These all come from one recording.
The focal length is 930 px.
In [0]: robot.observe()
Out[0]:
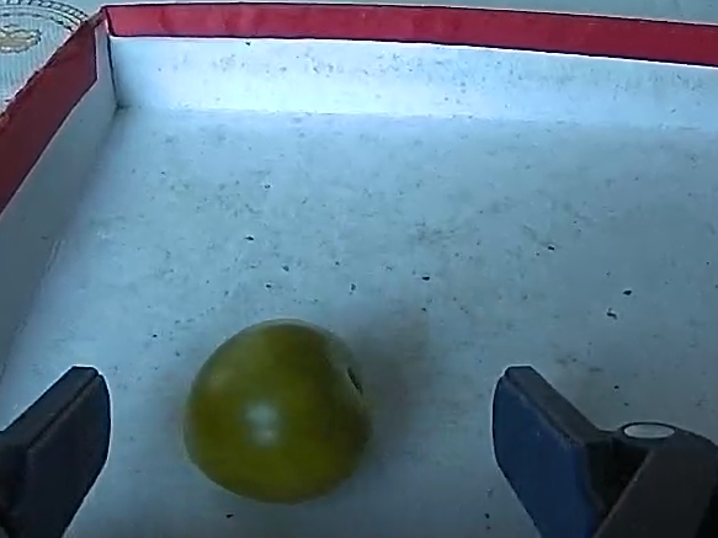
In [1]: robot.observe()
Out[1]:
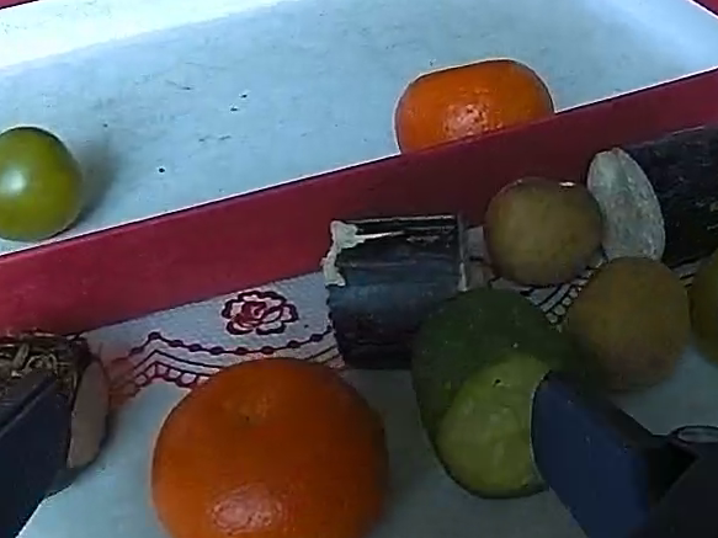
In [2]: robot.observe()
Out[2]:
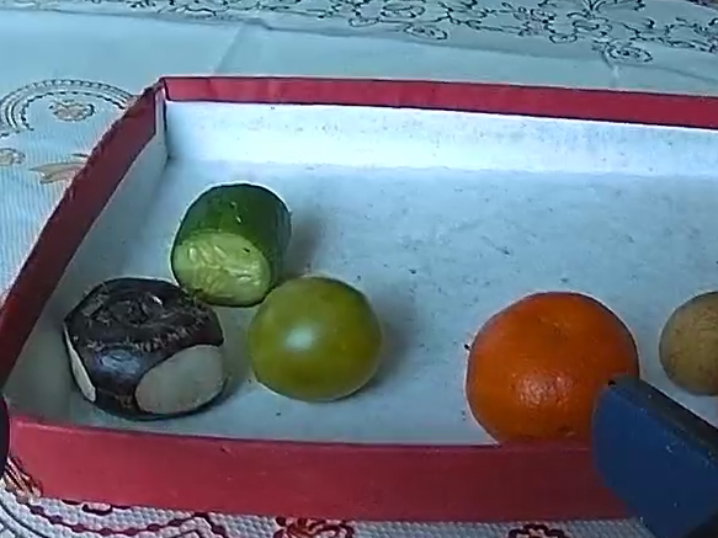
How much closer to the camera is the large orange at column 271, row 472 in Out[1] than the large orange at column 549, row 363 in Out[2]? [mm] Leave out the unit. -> 60
